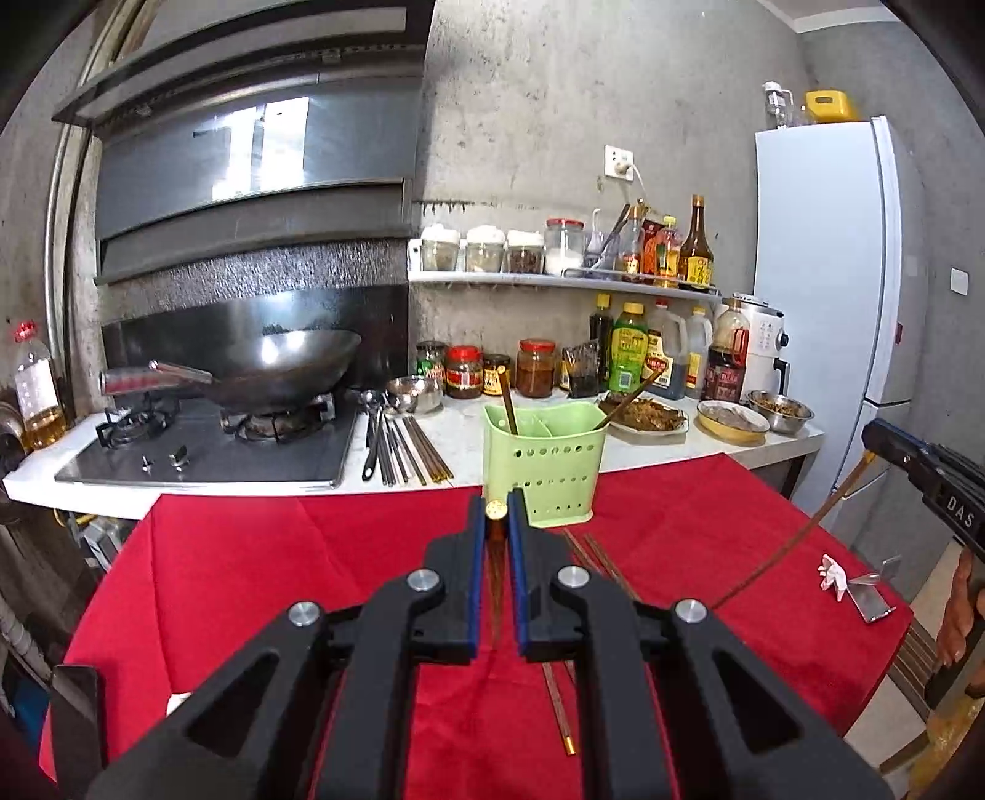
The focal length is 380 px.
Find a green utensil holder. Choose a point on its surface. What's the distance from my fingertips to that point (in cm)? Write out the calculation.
Where the fingertips would meet: at (490, 513), depth ≈ 13.1 cm
Green utensil holder: at (555, 454), depth ≈ 42.2 cm
Forward = object depth - fingertip depth = 42.2 - 13.1 = 29.1 cm
Right of the fingertips ≈ 7.2 cm
Down from the fingertips ≈ 1.0 cm
Straight-line distance = √(forward² + right² + down²) = √(29.1² + 7.2² + 1.0²) = 30.0 cm
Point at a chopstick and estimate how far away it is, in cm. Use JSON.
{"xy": [548, 673], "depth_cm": 26.5}
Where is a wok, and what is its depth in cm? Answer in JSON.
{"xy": [271, 373], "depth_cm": 50.1}
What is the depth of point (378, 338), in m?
0.855
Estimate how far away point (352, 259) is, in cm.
77.4
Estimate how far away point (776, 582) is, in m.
0.333
